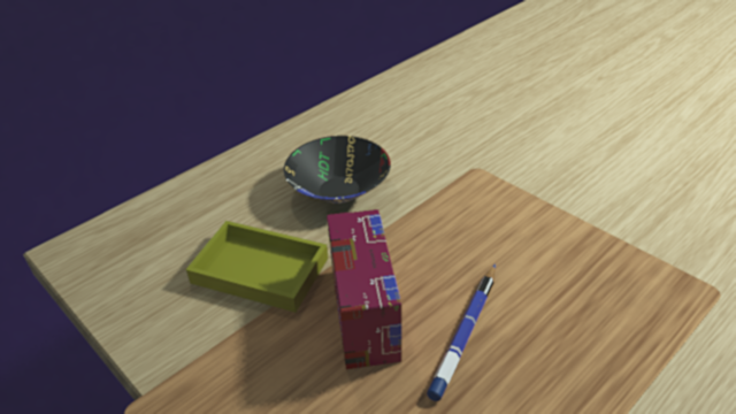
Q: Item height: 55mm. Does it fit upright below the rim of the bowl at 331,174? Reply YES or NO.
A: NO
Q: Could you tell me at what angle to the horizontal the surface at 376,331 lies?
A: About 90°
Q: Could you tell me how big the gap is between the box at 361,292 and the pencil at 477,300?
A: About 27mm
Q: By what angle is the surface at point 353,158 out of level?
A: About 44°
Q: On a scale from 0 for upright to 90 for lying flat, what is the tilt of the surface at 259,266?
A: About 90°
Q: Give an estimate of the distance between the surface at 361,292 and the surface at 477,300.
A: About 109mm
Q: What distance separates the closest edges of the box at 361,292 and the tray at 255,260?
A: About 9mm
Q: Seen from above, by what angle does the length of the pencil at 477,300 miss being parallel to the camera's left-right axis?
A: About 64°
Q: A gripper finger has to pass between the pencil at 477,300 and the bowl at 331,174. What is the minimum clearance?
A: About 126mm
